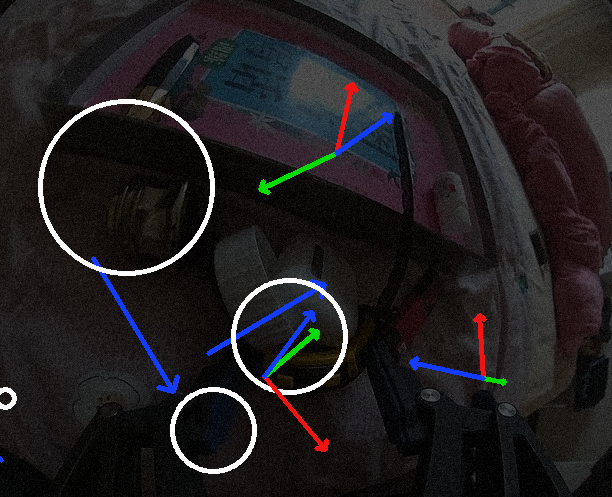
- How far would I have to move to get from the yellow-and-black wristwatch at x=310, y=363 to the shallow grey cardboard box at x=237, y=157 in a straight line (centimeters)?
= 8.6
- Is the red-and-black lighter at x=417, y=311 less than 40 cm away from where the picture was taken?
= yep
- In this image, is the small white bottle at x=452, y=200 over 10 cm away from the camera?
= yep
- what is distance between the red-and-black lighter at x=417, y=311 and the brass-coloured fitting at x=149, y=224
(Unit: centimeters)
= 16.2
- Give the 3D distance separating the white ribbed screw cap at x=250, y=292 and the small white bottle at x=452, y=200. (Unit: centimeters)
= 16.6
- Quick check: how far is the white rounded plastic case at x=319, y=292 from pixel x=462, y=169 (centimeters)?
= 21.8
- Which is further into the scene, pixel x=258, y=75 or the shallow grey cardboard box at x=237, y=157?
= pixel x=258, y=75
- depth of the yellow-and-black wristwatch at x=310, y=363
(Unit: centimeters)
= 10.0
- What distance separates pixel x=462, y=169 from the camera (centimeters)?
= 23.0
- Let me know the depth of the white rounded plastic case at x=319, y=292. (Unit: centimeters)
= 10.7
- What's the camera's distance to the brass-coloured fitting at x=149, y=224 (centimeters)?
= 8.6
